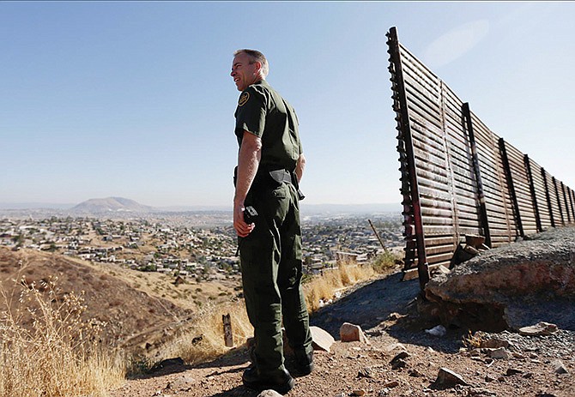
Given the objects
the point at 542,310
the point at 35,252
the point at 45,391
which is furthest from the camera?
the point at 35,252

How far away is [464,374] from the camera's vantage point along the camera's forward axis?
2248 mm

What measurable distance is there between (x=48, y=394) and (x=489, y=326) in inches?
153

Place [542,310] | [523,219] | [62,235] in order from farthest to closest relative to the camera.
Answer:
[62,235]
[523,219]
[542,310]

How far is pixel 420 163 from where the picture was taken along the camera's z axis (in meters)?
4.60

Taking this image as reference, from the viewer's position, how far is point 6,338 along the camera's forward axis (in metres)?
2.44

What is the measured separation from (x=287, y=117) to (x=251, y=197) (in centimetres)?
79

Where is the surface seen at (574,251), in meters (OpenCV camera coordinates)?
(3.00, 0.56, 3.48)

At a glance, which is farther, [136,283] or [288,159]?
[136,283]

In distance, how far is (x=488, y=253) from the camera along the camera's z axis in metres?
4.21

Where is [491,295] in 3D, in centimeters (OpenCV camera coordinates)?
(212, 101, 347)

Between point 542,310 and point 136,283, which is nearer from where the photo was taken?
point 542,310

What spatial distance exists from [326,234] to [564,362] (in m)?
53.7

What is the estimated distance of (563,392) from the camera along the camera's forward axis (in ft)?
5.91

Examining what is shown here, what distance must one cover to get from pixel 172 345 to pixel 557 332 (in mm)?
7075

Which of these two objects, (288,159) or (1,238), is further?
(1,238)

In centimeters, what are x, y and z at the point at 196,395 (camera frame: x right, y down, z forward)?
(-63, 137, 230)

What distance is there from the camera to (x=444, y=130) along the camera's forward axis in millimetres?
5742

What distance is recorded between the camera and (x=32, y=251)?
23234mm

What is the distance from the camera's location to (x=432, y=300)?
3854mm

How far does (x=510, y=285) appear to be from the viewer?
3490 mm

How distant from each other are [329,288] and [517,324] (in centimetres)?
367

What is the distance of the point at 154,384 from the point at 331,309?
123 inches
